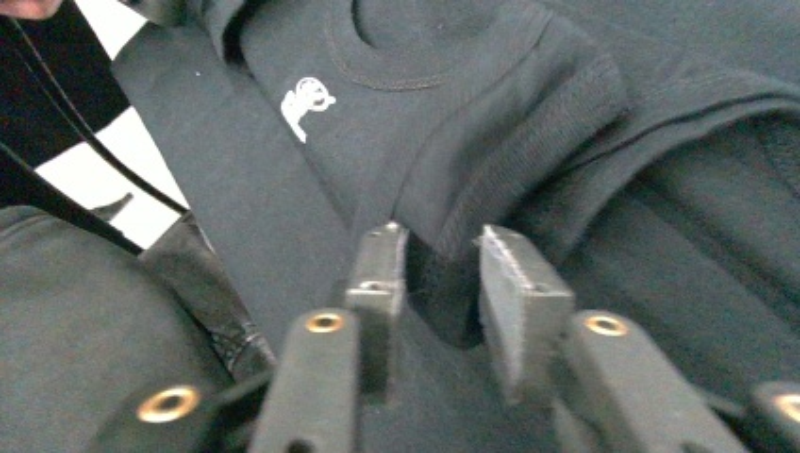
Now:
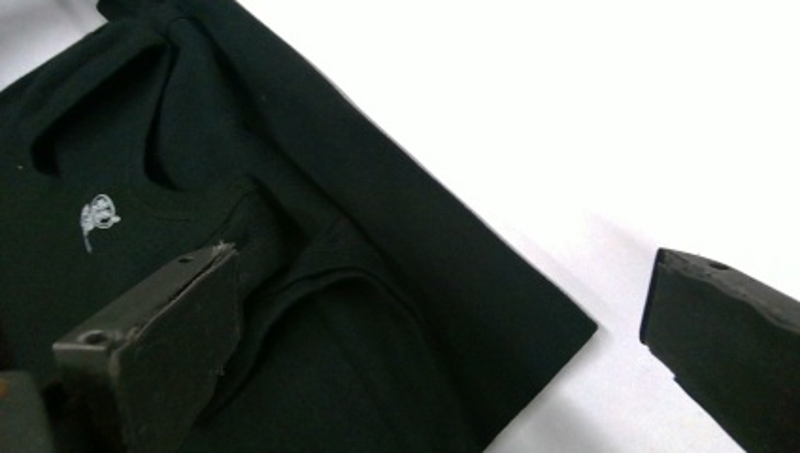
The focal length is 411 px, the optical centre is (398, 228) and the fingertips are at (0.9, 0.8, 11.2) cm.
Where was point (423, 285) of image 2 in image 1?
out of view
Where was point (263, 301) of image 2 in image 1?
[580, 170]
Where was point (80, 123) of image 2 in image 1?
[268, 4]
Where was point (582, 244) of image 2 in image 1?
out of view
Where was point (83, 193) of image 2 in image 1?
[282, 81]
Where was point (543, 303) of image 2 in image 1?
out of view
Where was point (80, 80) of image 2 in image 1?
out of view
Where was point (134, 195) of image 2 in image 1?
[350, 70]
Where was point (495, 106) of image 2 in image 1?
out of view
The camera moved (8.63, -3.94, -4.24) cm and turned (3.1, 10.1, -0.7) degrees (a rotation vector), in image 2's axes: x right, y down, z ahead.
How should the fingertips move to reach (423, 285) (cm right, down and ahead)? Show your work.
In image 1: out of view, so can't triangulate
Depth ~ 17.4 cm
Right of the camera = (x - centre x) * depth / focal length = (423 - 398) * 17.4 / 411 = 1.1 cm
Down from the camera = (y - centre y) * depth / focal length = (285 - 228) * 17.4 / 411 = 2.4 cm
Offset = (right, down, depth) - fingertips = (1.1, 2.4, 17.4) - (0.9, 0.8, 11.2) = (0.2, 1.6, 6.2) cm
Is that point where the fingertips would close? no
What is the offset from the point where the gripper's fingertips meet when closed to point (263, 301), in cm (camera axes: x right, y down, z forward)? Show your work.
In image 1: (580, 170)
Lens distortion: small
Without the rotation = (580, 170) rotated by (-3.1, -10.1, 0.7) degrees = (499, 197)
Parallax in x = 499 - 263 = 236 px
Pixels from centre = 499 - 398 = 101 px
Depth = (focal length * move right - pixels from centre * move ahead) / parallax = (411 * 8.63 - 101 * (-4.24)) / 236 = (3546.93 - (-428.24)) / 236 = 3975.17 / 236 = 16.8 cm
Right of the camera = (x - centre x) * depth / focal length = (263 - 398) * 16.8 / 411 = -5.5 cm
Down from the camera = (y - centre y) * depth / focal length = (301 - 228) * 16.8 / 411 = 3.0 cm
Offset = (right, down, depth) - fingertips = (-5.5, 3.0, 16.8) - (0.9, 0.8, 11.2) = (-6.4, 2.2, 5.6) cm
Is that point where the fingertips would close? no
